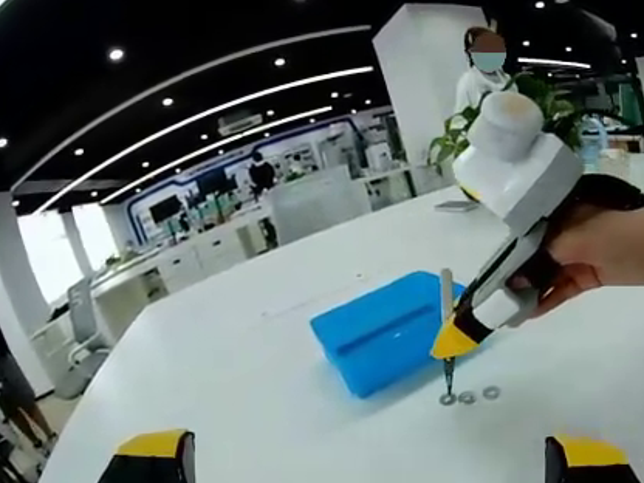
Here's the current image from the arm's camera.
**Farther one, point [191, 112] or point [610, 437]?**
Point [191, 112] lies farther out.

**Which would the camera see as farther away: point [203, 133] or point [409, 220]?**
Point [203, 133] is further.

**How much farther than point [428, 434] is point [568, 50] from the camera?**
About 3.15 metres further away.

